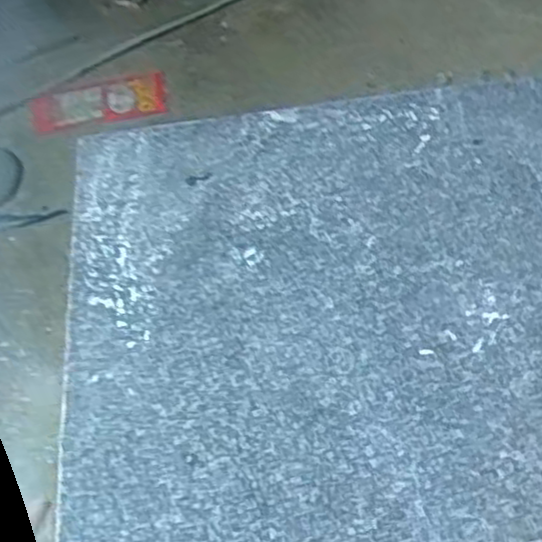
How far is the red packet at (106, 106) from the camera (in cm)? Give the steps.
Edge pixels: (31, 114), (166, 91)
True size ≈ 20.1 cm
Size in the image = √((166 − 31)² + (114 − 91)²) = 137 px
Focal length ≈ 760 px
Depth = focal length × true size ÷ size in the image = 760 × 20.1 ÷ 137 = 111.5 cm
